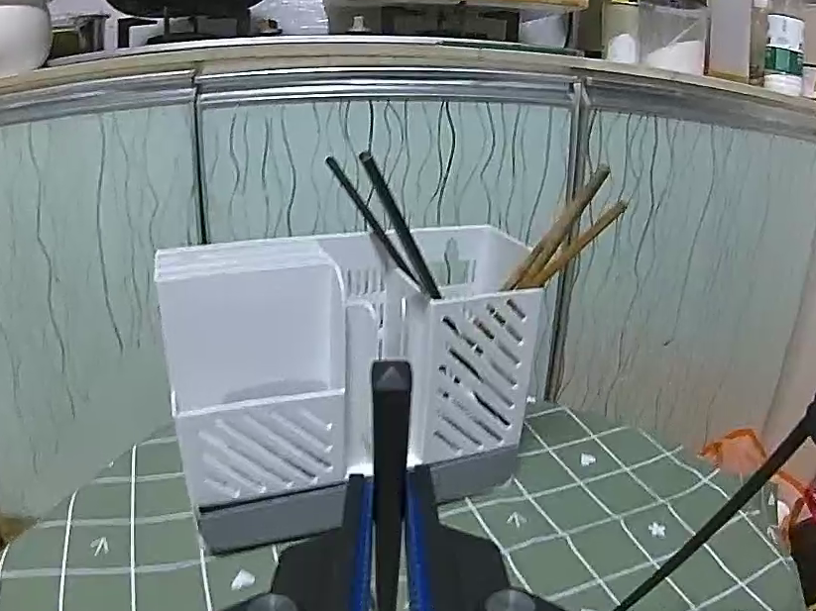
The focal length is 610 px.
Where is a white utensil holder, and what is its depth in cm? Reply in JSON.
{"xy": [275, 331], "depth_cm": 35.2}
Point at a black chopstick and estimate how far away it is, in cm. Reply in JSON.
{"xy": [369, 165], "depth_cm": 30.7}
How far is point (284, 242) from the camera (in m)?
0.382
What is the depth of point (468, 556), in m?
0.093
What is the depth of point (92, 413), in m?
0.792
